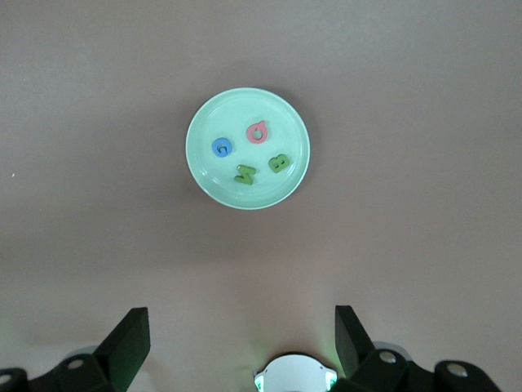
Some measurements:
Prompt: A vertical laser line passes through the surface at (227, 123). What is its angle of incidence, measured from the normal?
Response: 1 deg

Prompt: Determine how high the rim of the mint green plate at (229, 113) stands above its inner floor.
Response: 0.9 inches

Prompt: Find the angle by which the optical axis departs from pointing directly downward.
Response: 23 deg

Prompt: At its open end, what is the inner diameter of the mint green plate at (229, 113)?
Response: 7.4 inches

